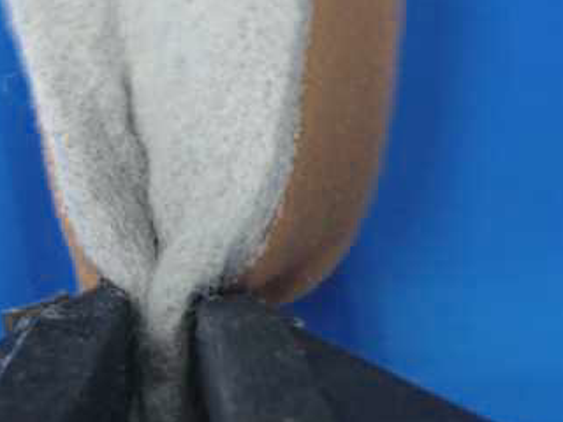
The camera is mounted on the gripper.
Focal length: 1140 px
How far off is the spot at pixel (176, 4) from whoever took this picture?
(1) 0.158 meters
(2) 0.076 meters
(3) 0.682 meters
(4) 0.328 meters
(1) 0.158 meters
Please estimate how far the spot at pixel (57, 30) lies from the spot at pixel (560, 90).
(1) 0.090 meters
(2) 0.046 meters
(1) 0.090 meters
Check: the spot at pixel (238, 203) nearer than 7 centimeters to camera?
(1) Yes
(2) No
(2) No
